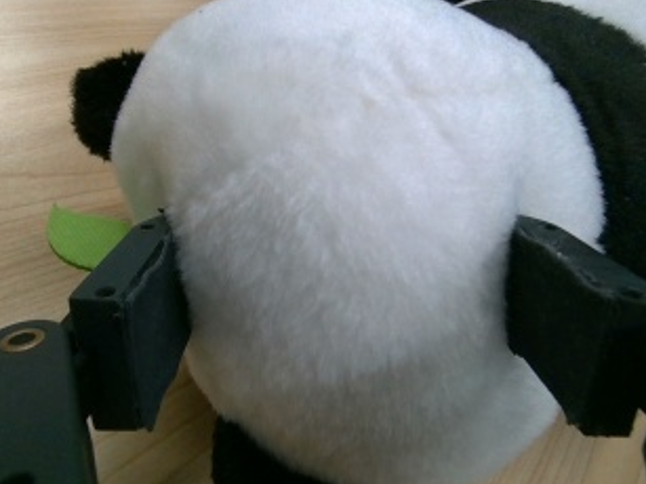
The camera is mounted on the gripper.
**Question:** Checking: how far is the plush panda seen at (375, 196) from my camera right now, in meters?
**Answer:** 0.087 m.

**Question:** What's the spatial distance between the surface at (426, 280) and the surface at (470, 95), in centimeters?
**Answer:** 5.2 cm.

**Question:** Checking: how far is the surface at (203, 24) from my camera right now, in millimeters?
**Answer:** 93 mm.

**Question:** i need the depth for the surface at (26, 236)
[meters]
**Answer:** 0.141 m.

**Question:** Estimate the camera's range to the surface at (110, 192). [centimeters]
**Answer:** 16.5 cm.

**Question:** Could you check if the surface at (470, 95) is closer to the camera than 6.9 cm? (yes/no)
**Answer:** No.

